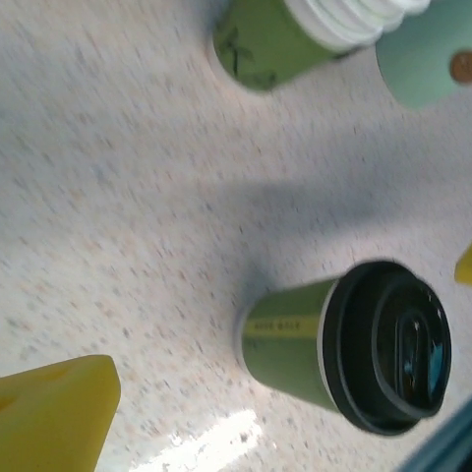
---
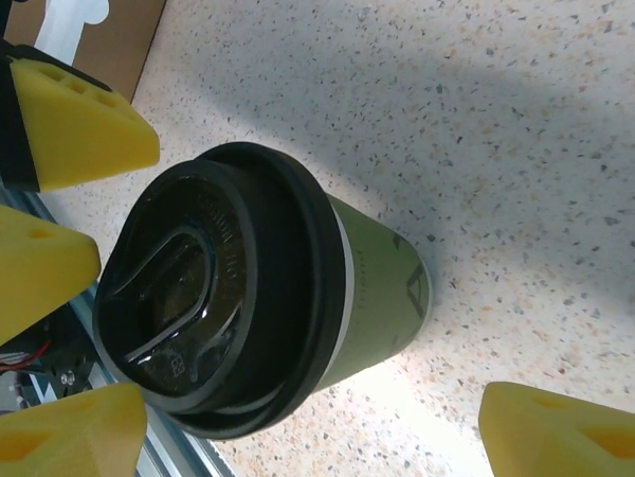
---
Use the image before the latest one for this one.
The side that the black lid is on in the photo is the right.
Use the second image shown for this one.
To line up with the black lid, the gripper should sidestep left.
